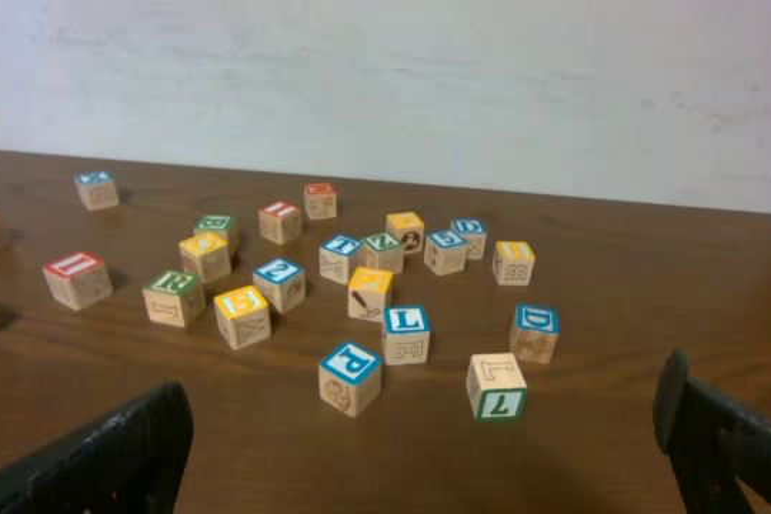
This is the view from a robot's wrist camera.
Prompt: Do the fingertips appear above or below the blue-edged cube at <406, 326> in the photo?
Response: Below.

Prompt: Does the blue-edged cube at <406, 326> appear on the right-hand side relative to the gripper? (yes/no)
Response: No.

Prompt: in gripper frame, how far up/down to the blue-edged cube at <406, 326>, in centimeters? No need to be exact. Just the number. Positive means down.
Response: 11

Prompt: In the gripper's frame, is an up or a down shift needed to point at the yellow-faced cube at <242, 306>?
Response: down

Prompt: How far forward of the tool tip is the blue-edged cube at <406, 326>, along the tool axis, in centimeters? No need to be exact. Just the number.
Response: 20

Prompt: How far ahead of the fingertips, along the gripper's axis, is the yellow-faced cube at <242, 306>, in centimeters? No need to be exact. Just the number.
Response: 21

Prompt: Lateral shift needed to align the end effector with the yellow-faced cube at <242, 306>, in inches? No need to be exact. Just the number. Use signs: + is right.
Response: -5

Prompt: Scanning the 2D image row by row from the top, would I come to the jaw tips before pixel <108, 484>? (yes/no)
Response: Yes.

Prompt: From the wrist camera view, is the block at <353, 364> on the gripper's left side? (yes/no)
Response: Yes.

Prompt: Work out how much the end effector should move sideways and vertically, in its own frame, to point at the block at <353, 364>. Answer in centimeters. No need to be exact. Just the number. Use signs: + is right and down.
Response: [-4, 11]

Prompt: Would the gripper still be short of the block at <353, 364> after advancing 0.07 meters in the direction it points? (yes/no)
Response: Yes.

